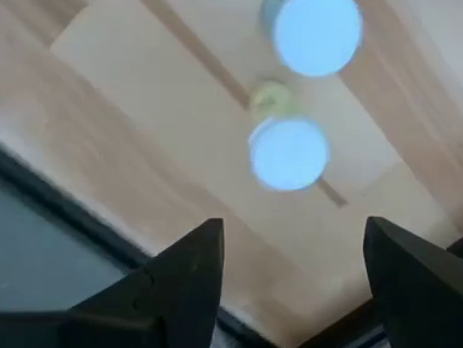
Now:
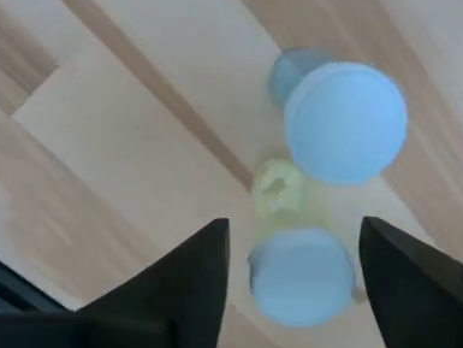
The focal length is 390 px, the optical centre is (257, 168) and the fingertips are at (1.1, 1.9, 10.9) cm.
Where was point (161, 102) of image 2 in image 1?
[172, 34]
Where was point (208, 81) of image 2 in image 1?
[210, 14]
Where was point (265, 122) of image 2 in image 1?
[258, 49]
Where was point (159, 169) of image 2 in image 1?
[171, 90]
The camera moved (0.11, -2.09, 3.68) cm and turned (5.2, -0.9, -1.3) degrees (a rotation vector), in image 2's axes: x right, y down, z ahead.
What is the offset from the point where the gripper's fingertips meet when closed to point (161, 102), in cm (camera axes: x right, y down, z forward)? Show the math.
In image 1: (172, 34)
Lens distortion: small
Corrected for the turn = (172, 34) rotated by (-5.2, 0.9, 1.3) degrees = (183, 71)
Disparity in y = 71 − 102 = -31 px
Pixels from centre = 71 − 168 = -97 px
Depth = (focal length × move down − pixels from centre × move ahead) / disparity = (390 × (-2.09) − (-97) × 3.68) / (-31) = (-815.1 − (-356.96)) / (-31) = -458.14 / (-31) = 14.8 cm
Right of the camera = (x − centre x) × depth / focal length = (161 − 257) × 14.8 / 390 = -3.6 cm
Down from the camera = (y − centre y) × depth / focal length = (102 − 168) × 14.8 / 390 = -2.5 cm
Offset = (right, down, depth) − fingertips = (-3.6, -2.5, 14.8) − (1.1, 1.9, 10.9) = (-4.7, -4.4, 3.9) cm
Would closing now pinch that exact spot? no
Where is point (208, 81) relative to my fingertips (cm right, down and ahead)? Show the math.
In image 1: (210, 14)
Lens distortion: small
Corrected for the turn = (210, 14) rotated by (-5.2, 0.9, 1.3) degrees = (221, 53)
Disparity in y = 53 − 81 = -28 px
Pixels from centre = 53 − 168 = -115 px
Depth = (focal length × move down − pixels from centre × move ahead) / disparity = (390 × (-2.09) − (-115) × 3.68) / (-28) = (-815.1 − (-423.2)) / (-28) = -391.9 / (-28) = 14.0 cm
Right of the camera = (x − centre x) × depth / focal length = (208 − 257) × 14.0 / 390 = -1.8 cm
Down from the camera = (y − centre y) × depth / focal length = (81 − 168) × 14.0 / 390 = -3.1 cm
Offset = (right, down, depth) − fingertips = (-1.8, -3.1, 14.0) − (1.1, 1.9, 10.9) = (-2.9, -5.0, 3.1) cm
Would closing now pinch that exact spot? no
